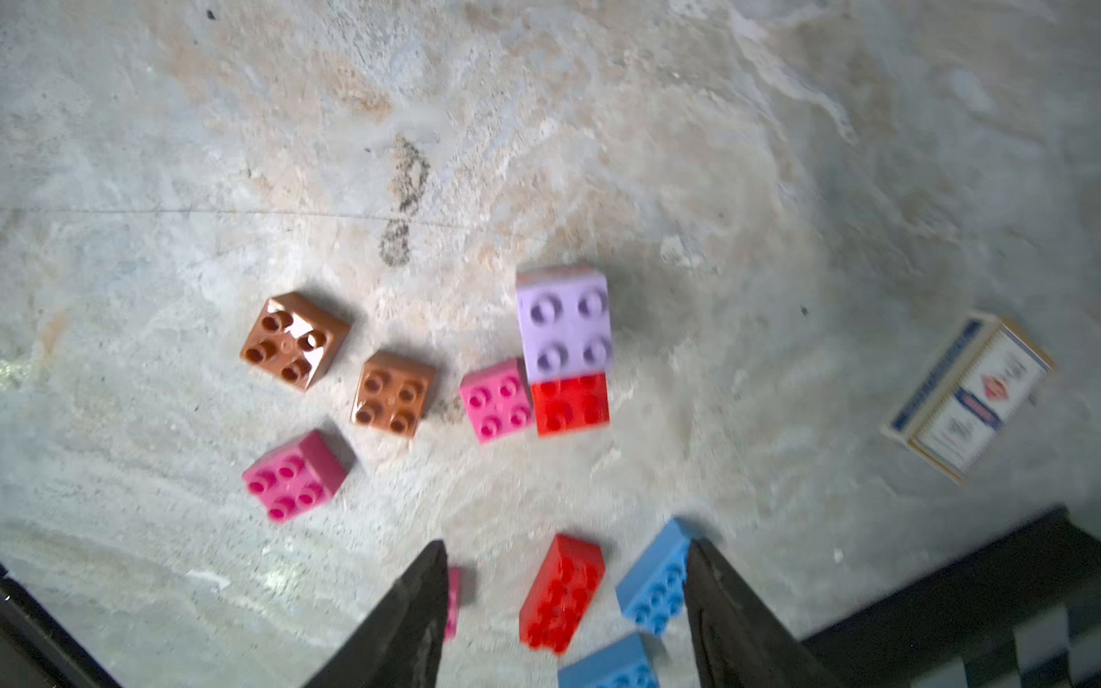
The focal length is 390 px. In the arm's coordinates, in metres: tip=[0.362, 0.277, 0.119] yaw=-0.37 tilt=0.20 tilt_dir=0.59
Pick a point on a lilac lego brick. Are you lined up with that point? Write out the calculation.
Lilac lego brick: at (559, 294)
Where the gripper would land: (543, 410)
Gap right in the picture ≈ 0.006 m
Gap up in the picture ≈ 0.048 m
Picture right, in the arm's axes = (cos(yaw), sin(yaw)) = (cos(-0.37), sin(-0.37)) = (0.932, -0.362)
Picture up, in the arm's axes = (-sin(yaw), cos(yaw)) = (0.362, 0.932)
Move = gap right × picture right + gap up × picture up = 0.006 × (0.932, -0.362) + 0.048 × (0.362, 0.932) = (0.023, 0.043) m
Goal = tip + move = (0.362, 0.277) + (0.023, 0.043) = (0.385, 0.320) m
Distance to move = √(0.023² + 0.043²) = 0.049 m
Lined up (within 0.02 m)? 0.049 ≥ 0.02, so no
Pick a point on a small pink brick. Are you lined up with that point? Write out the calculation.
Small pink brick: at (296, 476)
Where the gripper would land: (543, 410)
Gap right in the picture ≈ -0.120 m
Gap up in the picture ≈ -0.040 m
Picture right, in the arm's axes = (cos(yaw), sin(yaw)) = (cos(-0.37), sin(-0.37)) = (0.932, -0.362)
Picture up, in the arm's axes = (-sin(yaw), cos(yaw)) = (0.362, 0.932)
Move = gap right × picture right + gap up × picture up = -0.120 × (0.932, -0.362) + (-0.040) × (0.362, 0.932) = (-0.126, 0.006) m
Goal = tip + move = (0.362, 0.277) + (-0.126, 0.006) = (0.236, 0.283) m
Distance to move = √((-0.126)² + 0.006²) = 0.126 m
Lined up (within 0.02 m)? 0.126 ≥ 0.02, so no
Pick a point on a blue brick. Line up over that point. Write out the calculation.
Blue brick: at (617, 667)
Where the gripper would land: (543, 410)
Gap right in the picture ≈ 0.050 m
Gap up in the picture ≈ -0.197 m
Picture right, in the arm's axes = (cos(yaw), sin(yaw)) = (cos(-0.37), sin(-0.37)) = (0.932, -0.362)
Picture up, in the arm's axes = (-sin(yaw), cos(yaw)) = (0.362, 0.932)
Move = gap right × picture right + gap up × picture up = 0.050 × (0.932, -0.362) + (-0.197) × (0.362, 0.932) = (-0.025, -0.202) m
Goal = tip + move = (0.362, 0.277) + (-0.025, -0.202) = (0.337, 0.075) m
Distance to move = √((-0.025)² + (-0.202)²) = 0.204 m
Lined up to begin with (within 0.02 m)? 0.204 ≥ 0.02, so no
